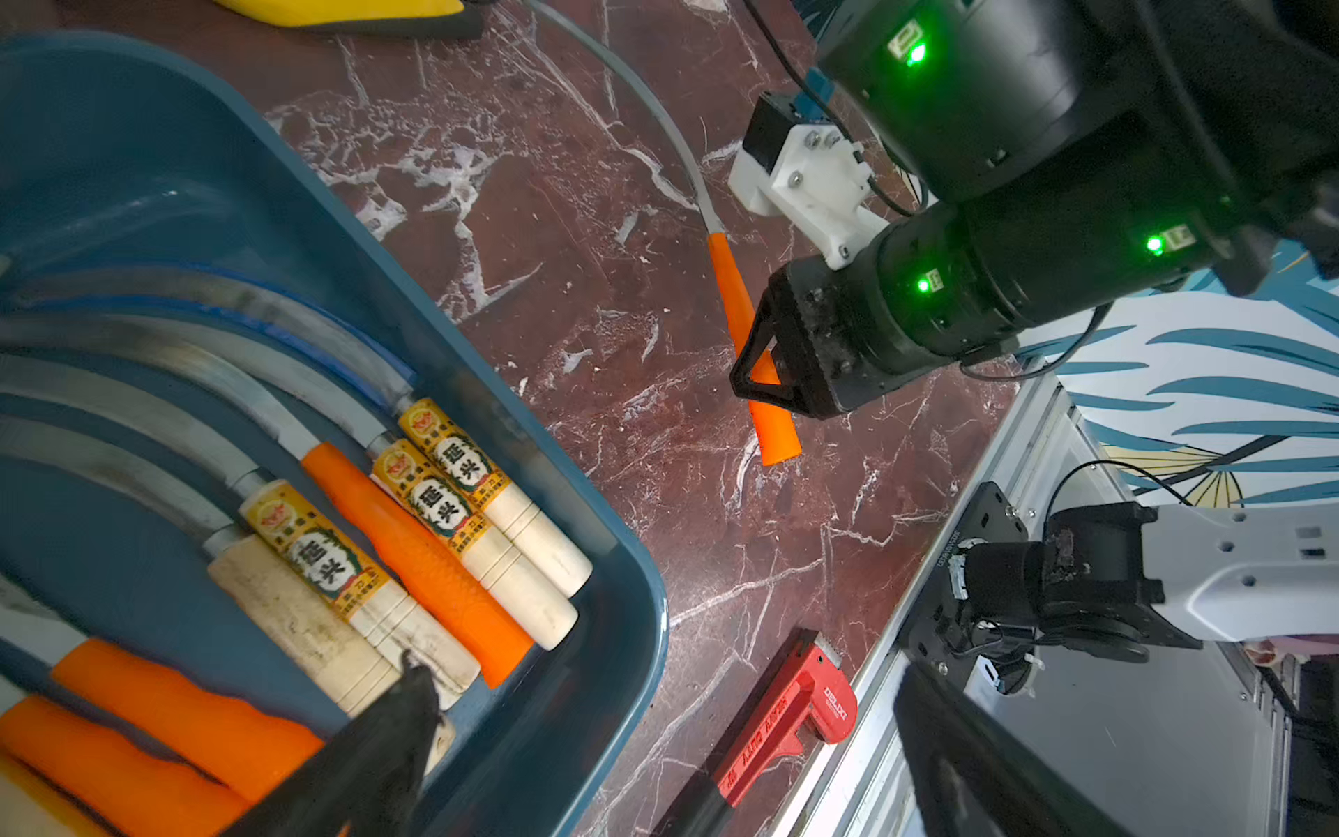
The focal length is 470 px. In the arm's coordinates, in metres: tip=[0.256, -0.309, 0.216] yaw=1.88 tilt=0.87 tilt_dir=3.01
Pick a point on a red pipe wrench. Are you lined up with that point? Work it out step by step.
Red pipe wrench: at (790, 717)
Going straight down, the gripper lands at: (519, 615)
Gap right in the picture ≈ 0.179 m
Gap up in the picture ≈ -0.067 m
Picture right, in the arm's axes = (cos(yaw), sin(yaw)) = (cos(1.88), sin(1.88)) = (-0.304, 0.953)
Picture up, in the arm's axes = (-sin(yaw), cos(yaw)) = (-0.953, -0.304)
Move = gap right × picture right + gap up × picture up = 0.179 × (-0.304, 0.953) + (-0.067) × (-0.953, -0.304) = (0.009, 0.191) m
Goal = tip + move = (0.256, -0.309) + (0.009, 0.191) = (0.265, -0.118) m
Length of the move = √(0.009² + 0.191²) = 0.191 m
Lined up (within 0.02 m)? 0.191 ≥ 0.02, so no
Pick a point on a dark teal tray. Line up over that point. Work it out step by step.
Dark teal tray: at (623, 579)
Going straight down, the gripper lands at: (519, 615)
Gap right in the picture ≈ 0.048 m
Gap up in the picture ≈ 0.016 m
Picture right, in the arm's axes = (cos(yaw), sin(yaw)) = (cos(1.88), sin(1.88)) = (-0.304, 0.953)
Picture up, in the arm's axes = (-sin(yaw), cos(yaw)) = (-0.953, -0.304)
Move = gap right × picture right + gap up × picture up = 0.048 × (-0.304, 0.953) + 0.016 × (-0.953, -0.304) = (-0.030, 0.041) m
Goal = tip + move = (0.256, -0.309) + (-0.030, 0.041) = (0.226, -0.268) m
Length of the move = √((-0.030)² + 0.041²) = 0.051 m
Already lined up (within 0.02 m)? 0.051 ≥ 0.02, so no
